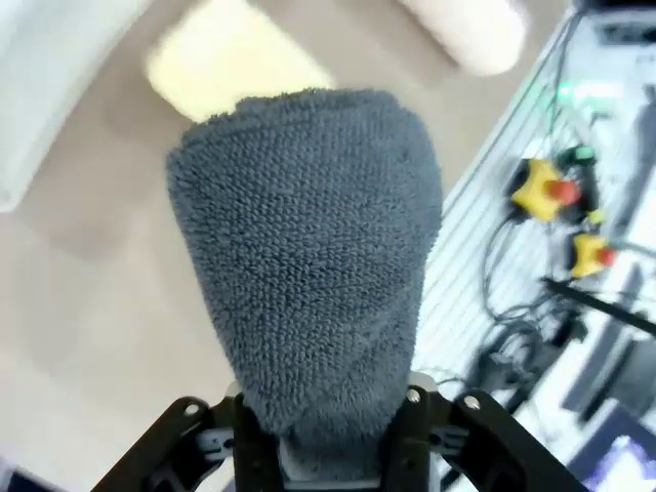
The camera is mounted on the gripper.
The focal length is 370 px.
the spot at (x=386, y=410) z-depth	10 cm
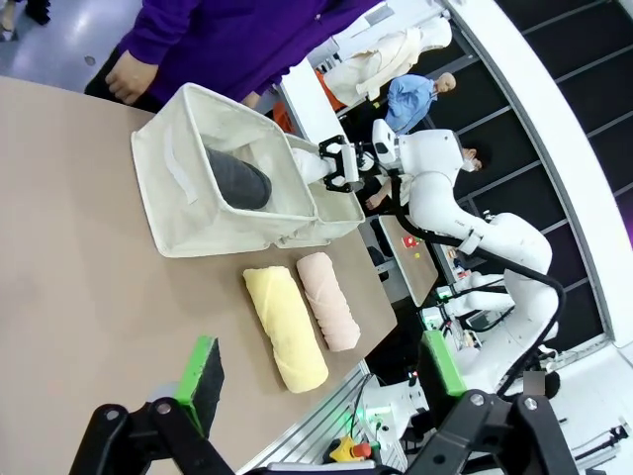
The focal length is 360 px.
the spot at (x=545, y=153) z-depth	321 cm
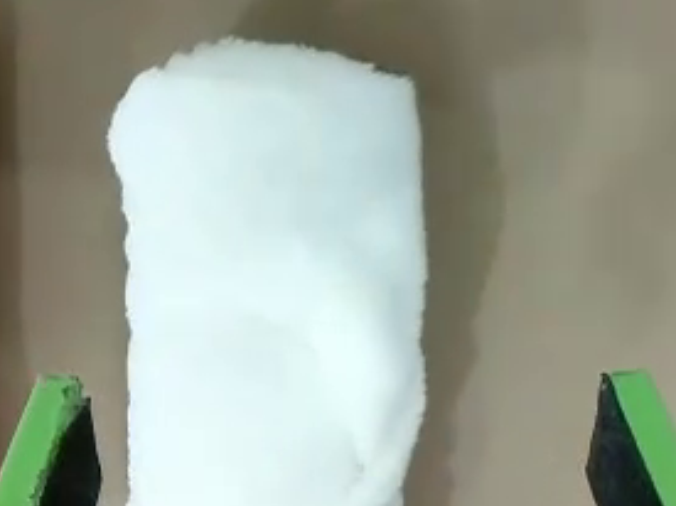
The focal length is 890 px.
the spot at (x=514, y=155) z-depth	26 cm
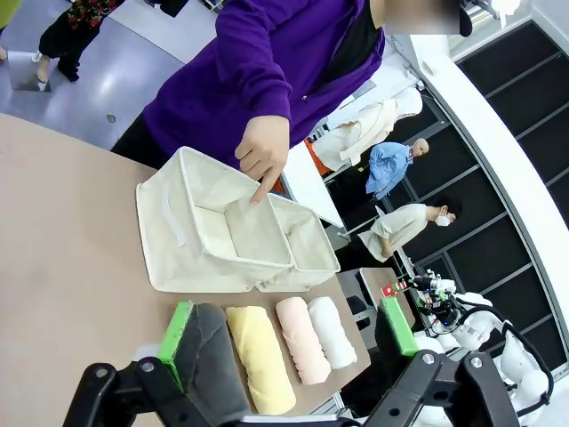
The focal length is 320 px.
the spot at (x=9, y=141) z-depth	36 cm
